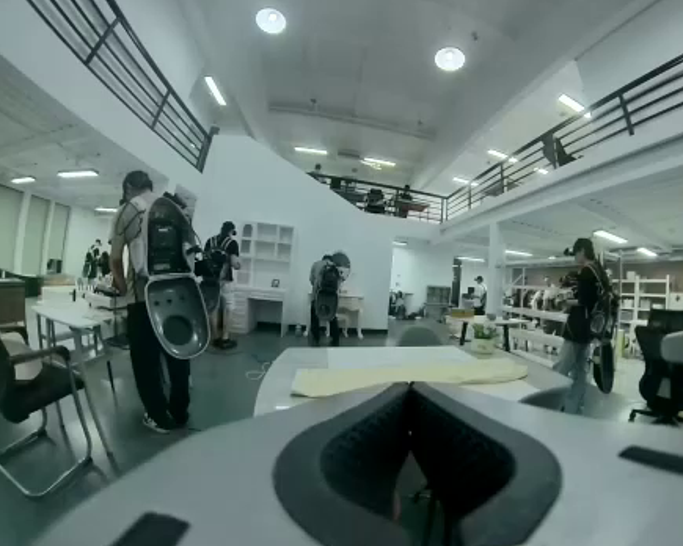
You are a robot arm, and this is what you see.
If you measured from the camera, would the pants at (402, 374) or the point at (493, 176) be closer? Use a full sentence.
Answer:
Comparing the pants at (402, 374) with the point at (493, 176), the nearer to the camera is the pants at (402, 374).
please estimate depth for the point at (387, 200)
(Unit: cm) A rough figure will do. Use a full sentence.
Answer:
From the viewpoint of this photo, the point at (387, 200) is 659 cm away.
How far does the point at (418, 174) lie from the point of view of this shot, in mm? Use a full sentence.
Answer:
Seen from the camera, the point at (418, 174) lies at a depth of 8683 mm.
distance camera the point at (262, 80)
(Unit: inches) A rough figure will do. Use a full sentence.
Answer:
The depth of the point at (262, 80) is 231 in.
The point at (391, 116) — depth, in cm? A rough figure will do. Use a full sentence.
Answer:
The camera is separated from the point at (391, 116) by 645 cm.
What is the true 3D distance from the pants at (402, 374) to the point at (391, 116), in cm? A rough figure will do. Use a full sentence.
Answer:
The pants at (402, 374) and the point at (391, 116) sit about 777 cm from each other.
